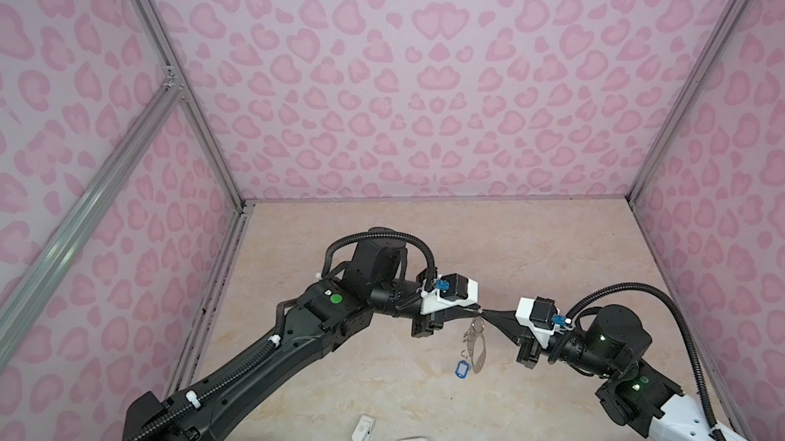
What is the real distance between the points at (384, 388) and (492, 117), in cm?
70.2
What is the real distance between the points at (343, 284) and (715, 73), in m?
0.94
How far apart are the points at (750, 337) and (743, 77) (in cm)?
54.2
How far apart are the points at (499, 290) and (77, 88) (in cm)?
93.2
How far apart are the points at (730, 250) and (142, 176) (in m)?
1.27
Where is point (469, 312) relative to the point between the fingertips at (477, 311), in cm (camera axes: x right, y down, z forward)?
-1.6, -0.3, -2.3
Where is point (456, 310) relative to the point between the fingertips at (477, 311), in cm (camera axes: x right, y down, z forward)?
-3.8, -0.9, -4.0
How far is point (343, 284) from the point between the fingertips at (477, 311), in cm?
22.3
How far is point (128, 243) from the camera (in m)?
0.82
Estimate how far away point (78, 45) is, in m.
0.69
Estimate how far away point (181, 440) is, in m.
0.40
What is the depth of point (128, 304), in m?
0.82
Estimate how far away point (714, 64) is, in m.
0.91
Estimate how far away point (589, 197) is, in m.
1.25
